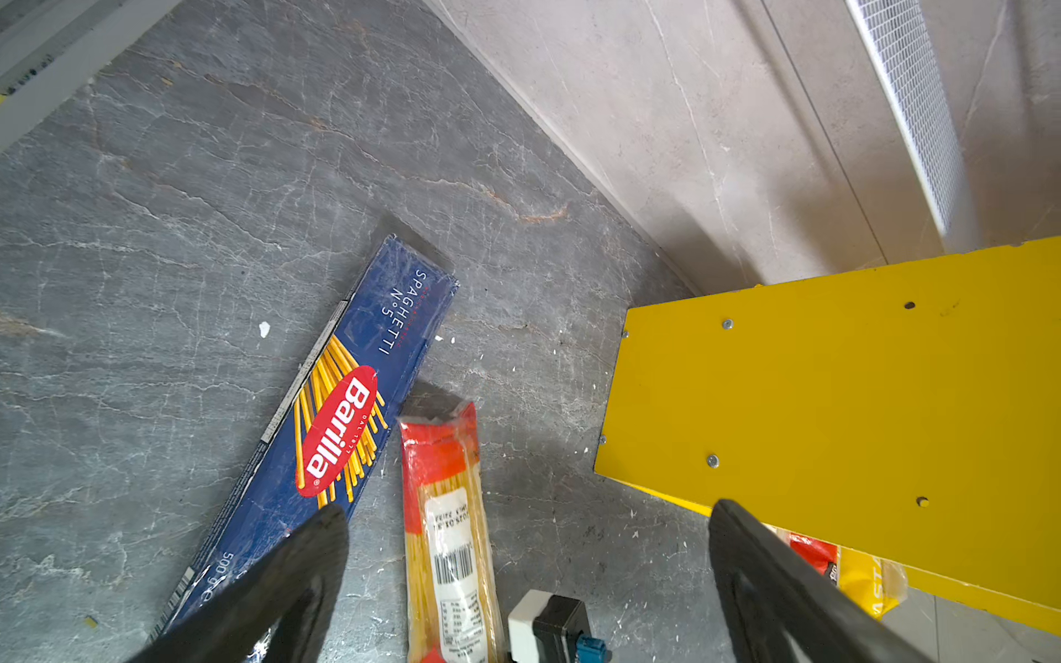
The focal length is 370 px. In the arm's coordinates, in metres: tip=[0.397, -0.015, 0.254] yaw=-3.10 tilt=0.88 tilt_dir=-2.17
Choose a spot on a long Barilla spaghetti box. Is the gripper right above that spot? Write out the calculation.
Long Barilla spaghetti box: at (326, 436)
Going straight down, the gripper lands at: (351, 446)
Error right in the image ≈ -0.017 m
Error up in the image ≈ 0.008 m
Image right, in the arm's axes = (cos(yaw), sin(yaw)) = (cos(-3.10), sin(-3.10)) = (-0.999, -0.042)
Image up, in the arm's axes = (-sin(yaw), cos(yaw)) = (0.042, -0.999)
Move = error right × image right + error up × image up = -0.017 × (-0.999, -0.042) + 0.008 × (0.042, -0.999) = (0.017, -0.007) m
Goal = tip + move = (0.397, -0.015) + (0.017, -0.007) = (0.414, -0.022) m
Length of the move = √(0.017² + (-0.007)²) = 0.018 m
Lined up (within 0.02 m)? 0.018 < 0.02, so yes
